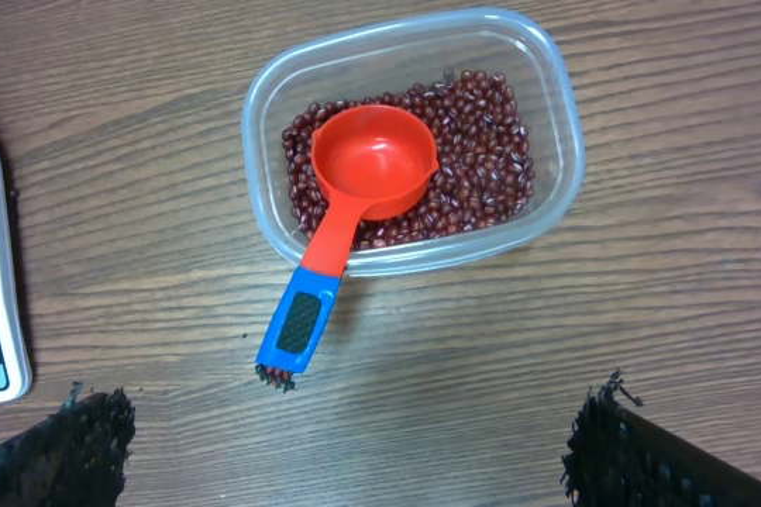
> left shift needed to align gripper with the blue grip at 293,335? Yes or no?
Yes.
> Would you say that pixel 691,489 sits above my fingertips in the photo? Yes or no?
No.
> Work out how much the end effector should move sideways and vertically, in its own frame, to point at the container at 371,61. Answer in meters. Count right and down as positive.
(0.006, -0.063)
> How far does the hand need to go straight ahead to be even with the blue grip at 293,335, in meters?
0.089
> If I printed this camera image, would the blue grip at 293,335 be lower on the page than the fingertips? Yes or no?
No.
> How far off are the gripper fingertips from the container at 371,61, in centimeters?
19.4
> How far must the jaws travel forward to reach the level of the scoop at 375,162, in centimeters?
18.6
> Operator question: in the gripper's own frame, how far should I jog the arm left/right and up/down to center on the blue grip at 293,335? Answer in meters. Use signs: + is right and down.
(-0.027, 0.042)
